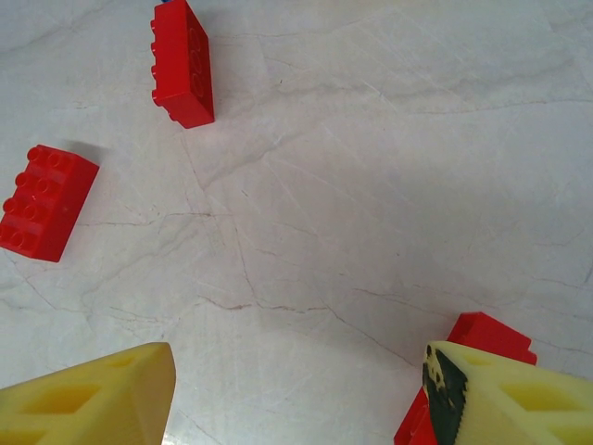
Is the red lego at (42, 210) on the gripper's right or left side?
left
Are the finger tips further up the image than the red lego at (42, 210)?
no
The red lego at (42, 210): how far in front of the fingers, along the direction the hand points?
11.7 centimetres
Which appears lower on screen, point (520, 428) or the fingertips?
point (520, 428)
